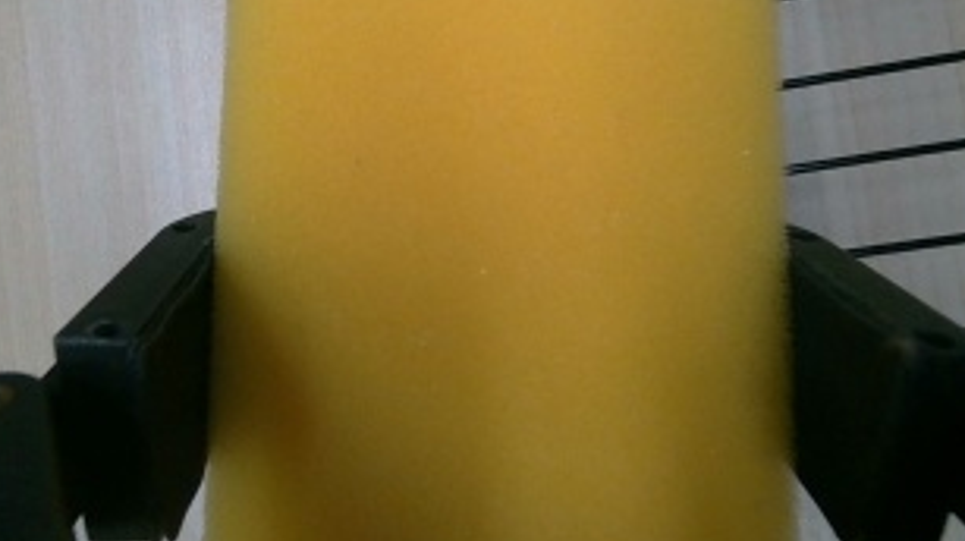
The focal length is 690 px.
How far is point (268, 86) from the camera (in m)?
0.071
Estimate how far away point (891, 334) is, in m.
0.066
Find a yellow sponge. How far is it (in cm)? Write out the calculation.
Location: (501, 407)
Edges: (221, 213), (781, 213)
Apparent size = 781 - 221 = 560 px
Actual size ≈ 5.8 cm
Depth = focal length * actual size / apparent size = 690 * 5.8 / 560 = 7.1 cm
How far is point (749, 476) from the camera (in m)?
0.068
